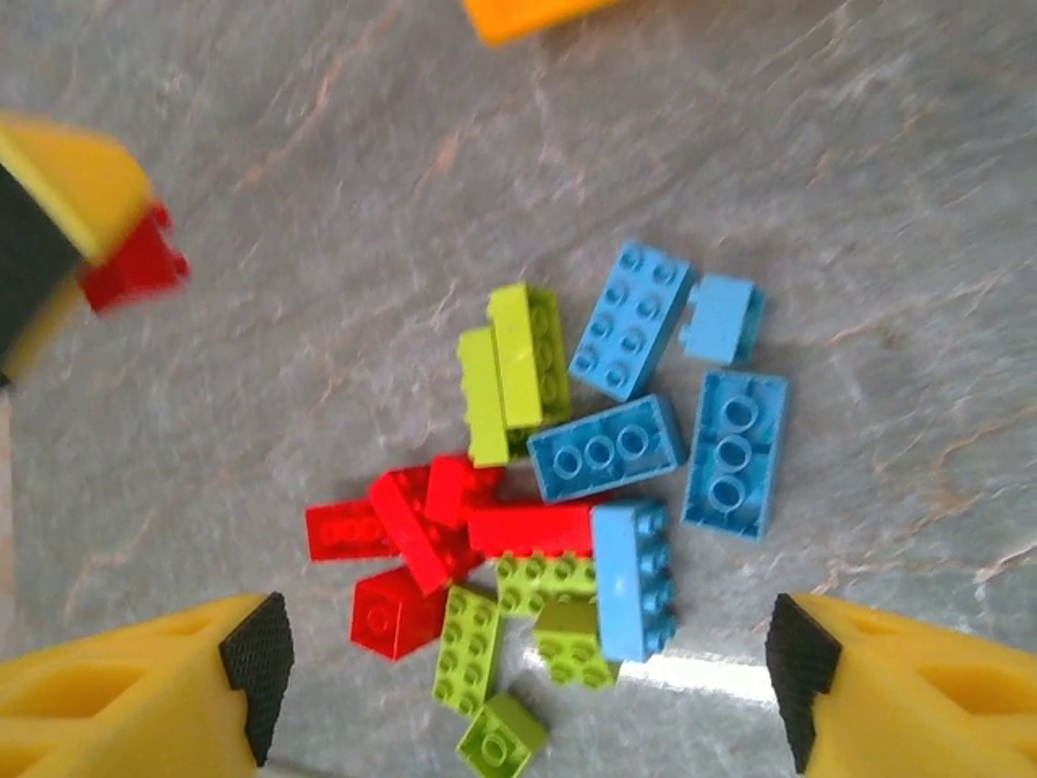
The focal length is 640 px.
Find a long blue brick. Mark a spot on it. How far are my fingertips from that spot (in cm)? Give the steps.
Where the fingertips would meet: pixel (527, 622), depth ≈ 9.3 cm
Long blue brick: pixel (739, 422), depth ≈ 25.3 cm
Ahead = object depth - fingertip depth = 25.3 - 9.3 = 16.0 cm
Right of the fingertips ≈ 8.5 cm
Down from the fingertips ≈ -2.0 cm
Distance = √(ahead² + right² + down²) = √(16.0² + 8.5² + (-2.0)²) = 18.2 cm
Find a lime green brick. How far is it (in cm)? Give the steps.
Location: (567, 624)
Edges: (557, 602), (590, 688)
Size in the image = √((590 - 557)² + (688 - 602)²) = 92 px
True size ≈ 3.9 cm
Distance = focal length × true size / size in the image = 640 × 3.9 / 92 = 27.1 cm
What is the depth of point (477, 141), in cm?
33.8
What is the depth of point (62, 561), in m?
0.556
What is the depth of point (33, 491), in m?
0.584
